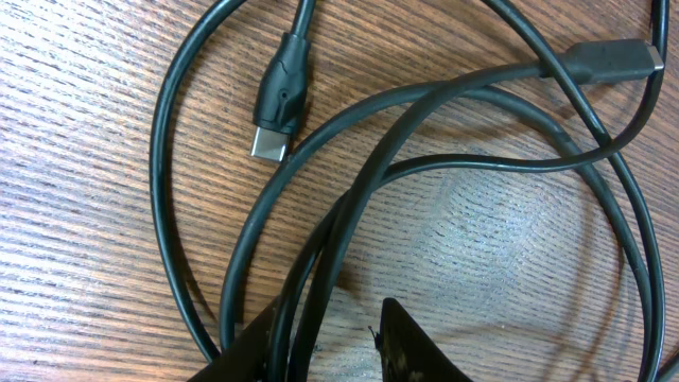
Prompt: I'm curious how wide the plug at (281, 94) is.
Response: 1.1 cm

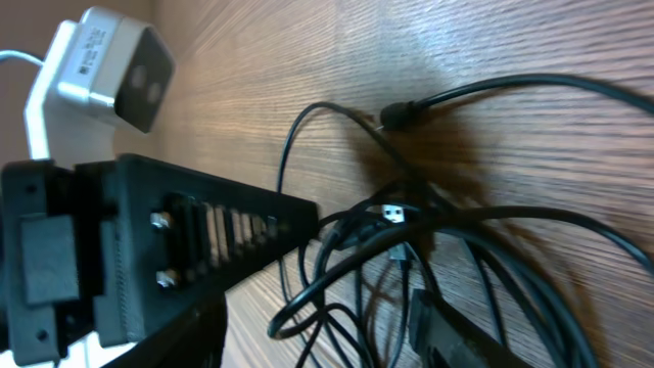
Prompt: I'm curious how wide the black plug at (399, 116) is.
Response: 1.2 cm

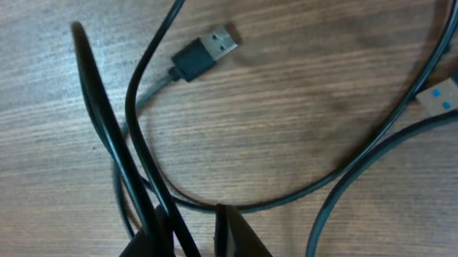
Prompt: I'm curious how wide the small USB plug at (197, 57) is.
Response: 1.6 cm

